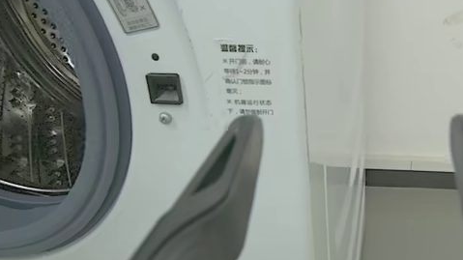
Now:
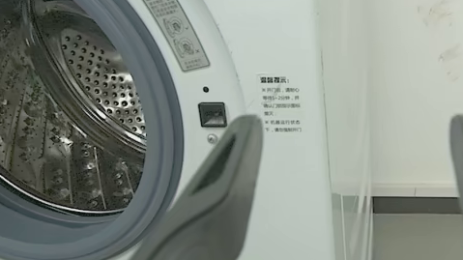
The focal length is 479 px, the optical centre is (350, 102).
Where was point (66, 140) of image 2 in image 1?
[28, 103]
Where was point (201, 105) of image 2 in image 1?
[150, 77]
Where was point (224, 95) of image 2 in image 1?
[178, 65]
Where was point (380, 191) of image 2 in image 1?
[372, 164]
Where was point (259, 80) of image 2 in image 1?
[219, 48]
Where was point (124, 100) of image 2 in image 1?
hidden
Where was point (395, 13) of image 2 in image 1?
out of view
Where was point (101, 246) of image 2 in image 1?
[43, 237]
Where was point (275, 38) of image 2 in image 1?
out of view
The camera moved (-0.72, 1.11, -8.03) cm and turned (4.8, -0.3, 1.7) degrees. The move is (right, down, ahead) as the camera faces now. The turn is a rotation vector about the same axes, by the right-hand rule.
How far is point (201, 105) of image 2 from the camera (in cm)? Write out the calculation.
Same point in image 1: (150, 77)
Lens distortion: small
Without the rotation = (150, 77) rotated by (-4.8, 0.3, -1.7) degrees = (153, 123)
Parallax in x = 153 - 201 = -48 px
Pixels from centre = 153 - 350 = -197 px
Depth = (focal length · move right - pixels from centre · move ahead) / parallax = (479 · (-0.72) - (-197) · (-8.03)) / (-48) = (-344.88 - 1581.91) / (-48) = -1926.79 / (-48) = 40.1 cm
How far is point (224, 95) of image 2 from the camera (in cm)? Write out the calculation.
Same point in image 1: (178, 65)
Lens distortion: small
Without the rotation = (178, 65) rotated by (-4.8, 0.3, -1.7) degrees = (181, 110)
Parallax in x = 181 - 224 = -43 px
Pixels from centre = 181 - 350 = -169 px
Depth = (focal length · move right - pixels from centre · move ahead) / parallax = (479 · (-0.72) - (-169) · (-8.03)) / (-43) = (-344.88 - 1357.07) / (-43) = -1701.95 / (-43) = 39.6 cm
